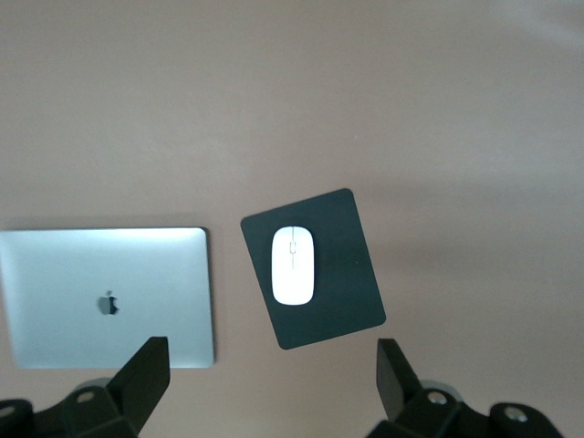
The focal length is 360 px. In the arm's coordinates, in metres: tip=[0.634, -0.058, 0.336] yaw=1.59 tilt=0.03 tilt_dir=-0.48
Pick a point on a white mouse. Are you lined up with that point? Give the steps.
White mouse: at (293, 244)
Where the gripper would land: (291, 241)
Offset right in the image ~ 0.003 m
Offset up in the image ~ -0.004 m
Image right, in the arm's axes = (cos(yaw), sin(yaw)) = (cos(1.59), sin(1.59)) = (-0.019, 1.000)
Image up, in the arm's axes = (-sin(yaw), cos(yaw)) = (-1.000, -0.019)
Move = offset right * image right + offset up * image up = 0.003 * (-0.019, 1.000) + (-0.004) * (-1.000, -0.019) = (0.004, 0.003) m
Goal = tip + move = (0.634, -0.058) + (0.004, 0.003) = (0.638, -0.055) m
Length of the move = sqrt(0.004**2 + 0.003**2) = 0.005 m
Lined up (within 0.02 m)? 0.005 < 0.02, so yes
